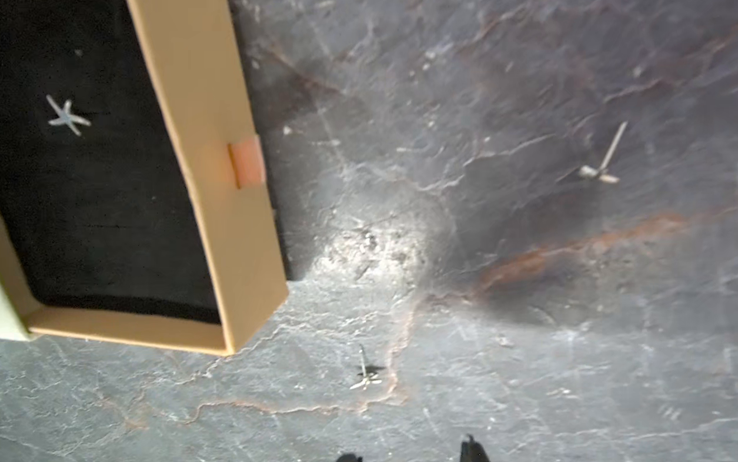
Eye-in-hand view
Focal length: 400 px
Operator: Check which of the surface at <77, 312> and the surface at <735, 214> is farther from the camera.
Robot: The surface at <77, 312>.
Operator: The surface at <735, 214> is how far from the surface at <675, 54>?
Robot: 3.9 cm.
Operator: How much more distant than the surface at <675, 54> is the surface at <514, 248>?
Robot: 2.6 cm.
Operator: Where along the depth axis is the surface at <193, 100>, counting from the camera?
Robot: 9.5 cm.
